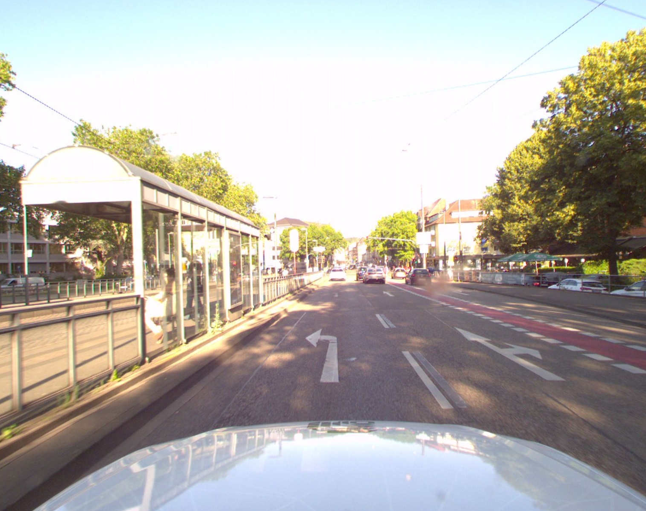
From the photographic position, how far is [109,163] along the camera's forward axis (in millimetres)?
5384

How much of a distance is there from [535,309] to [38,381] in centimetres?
1412

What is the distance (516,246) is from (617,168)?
25121mm

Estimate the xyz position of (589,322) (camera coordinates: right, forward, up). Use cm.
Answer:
(705, 1067, -176)

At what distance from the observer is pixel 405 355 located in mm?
7048

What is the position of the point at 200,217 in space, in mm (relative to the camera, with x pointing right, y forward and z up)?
(-2384, 8238, 725)

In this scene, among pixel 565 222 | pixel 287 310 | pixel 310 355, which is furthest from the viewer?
pixel 565 222

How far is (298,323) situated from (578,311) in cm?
910

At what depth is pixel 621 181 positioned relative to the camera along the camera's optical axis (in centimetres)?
2626

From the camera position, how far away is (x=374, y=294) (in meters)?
23.6

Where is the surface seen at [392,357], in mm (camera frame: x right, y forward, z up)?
(1184, 6931, -1697)

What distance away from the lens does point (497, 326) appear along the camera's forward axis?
33.7 feet

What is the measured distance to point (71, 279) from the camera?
70833 mm

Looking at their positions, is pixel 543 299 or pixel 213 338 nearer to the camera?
pixel 213 338

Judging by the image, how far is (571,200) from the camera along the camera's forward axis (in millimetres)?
27665

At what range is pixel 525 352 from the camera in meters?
7.13

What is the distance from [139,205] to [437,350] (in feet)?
17.9

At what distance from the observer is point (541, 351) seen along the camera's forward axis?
724 centimetres

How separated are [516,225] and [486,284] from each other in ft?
79.7

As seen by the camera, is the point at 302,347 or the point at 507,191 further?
the point at 507,191

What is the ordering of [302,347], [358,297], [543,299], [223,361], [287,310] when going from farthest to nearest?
[358,297] > [543,299] > [287,310] > [302,347] > [223,361]

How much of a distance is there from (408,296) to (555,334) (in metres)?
12.6

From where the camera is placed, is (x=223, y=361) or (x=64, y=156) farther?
(x=223, y=361)
